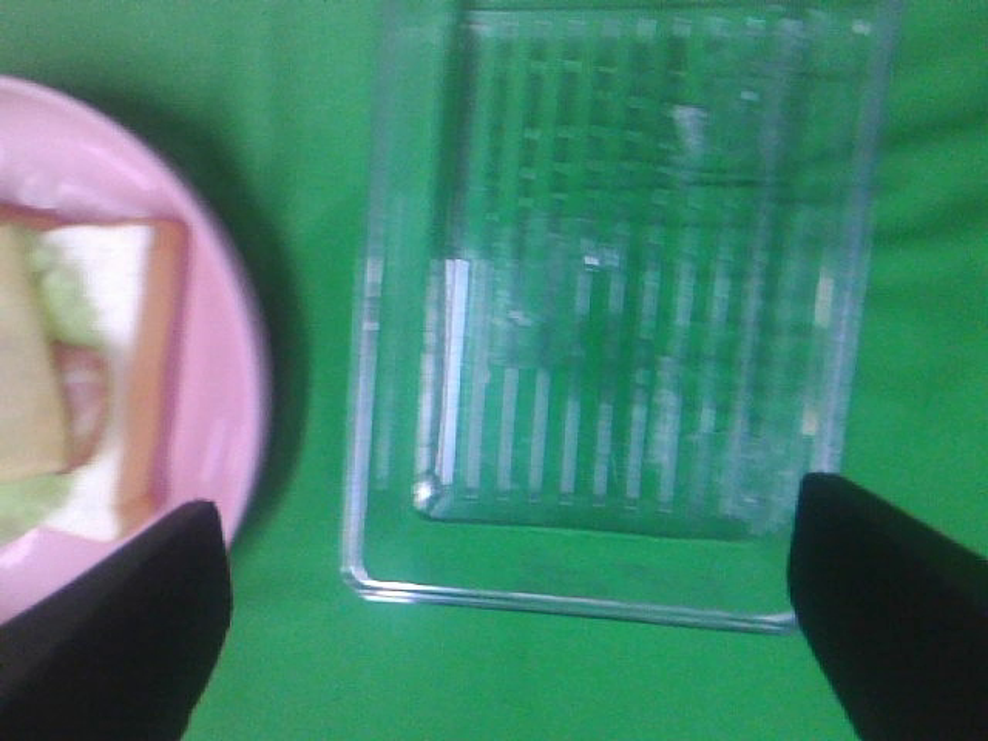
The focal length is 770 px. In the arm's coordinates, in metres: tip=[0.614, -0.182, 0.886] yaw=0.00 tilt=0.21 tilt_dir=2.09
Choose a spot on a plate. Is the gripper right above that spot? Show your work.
Plate: at (70, 161)
Where the gripper would land: (527, 357)
Offset right in the picture: about -0.160 m
Offset up in the picture: about 0.062 m
Picture right, in the arm's axes = (cos(yaw), sin(yaw)) = (cos(0.00), sin(0.00)) = (1.000, 0.000)
Picture up, in the arm's axes = (-sin(yaw), cos(yaw)) = (0.000, 1.000)
Move = offset right * picture right + offset up * picture up = -0.160 * (1.000, 0.000) + 0.062 * (0.000, 1.000) = (-0.160, 0.062) m
New position = tip + move = (0.614, -0.182) + (-0.160, 0.062) = (0.454, -0.120) m
Distance to move = sqrt((-0.160)^2 + 0.062^2) = 0.172 m
Lined up (within 0.02 m)? 0.172 >= 0.02, so no
